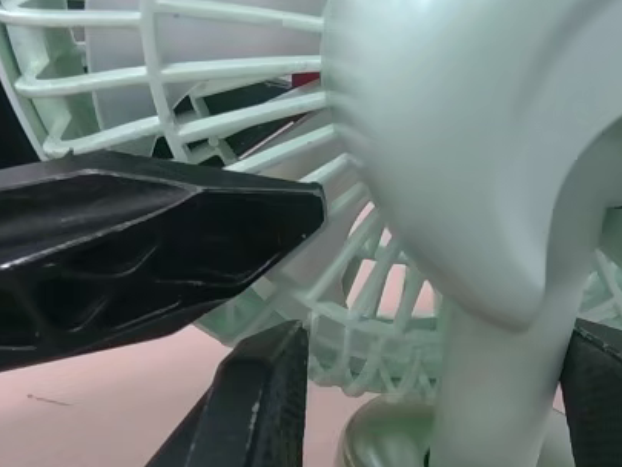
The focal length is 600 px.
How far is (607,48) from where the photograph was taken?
0.187ft

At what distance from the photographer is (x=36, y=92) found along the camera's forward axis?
3.89 inches

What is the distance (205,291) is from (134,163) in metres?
0.02

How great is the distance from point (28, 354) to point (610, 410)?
81 millimetres

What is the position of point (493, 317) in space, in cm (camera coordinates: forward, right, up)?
(7.3, 2.3, -1.0)

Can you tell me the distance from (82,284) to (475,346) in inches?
2.28

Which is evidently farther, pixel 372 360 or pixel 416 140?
pixel 372 360

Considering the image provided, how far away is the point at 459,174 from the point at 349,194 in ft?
0.14

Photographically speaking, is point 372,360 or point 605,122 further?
point 372,360

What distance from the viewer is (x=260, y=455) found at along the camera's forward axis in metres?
0.06

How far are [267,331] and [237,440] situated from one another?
1.8 cm

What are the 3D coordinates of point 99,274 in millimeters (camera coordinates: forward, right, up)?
(90, -30, -6)

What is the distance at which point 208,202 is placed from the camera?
92 mm

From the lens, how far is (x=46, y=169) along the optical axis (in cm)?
9.1

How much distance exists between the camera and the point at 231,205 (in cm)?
9.4

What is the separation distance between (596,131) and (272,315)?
66mm

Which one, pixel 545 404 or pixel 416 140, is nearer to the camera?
pixel 416 140

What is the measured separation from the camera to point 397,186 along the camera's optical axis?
0.217ft

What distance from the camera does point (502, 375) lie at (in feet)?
0.29

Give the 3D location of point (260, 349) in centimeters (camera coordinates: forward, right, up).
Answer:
(7.6, -0.6, -1.4)

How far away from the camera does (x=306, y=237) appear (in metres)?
0.10
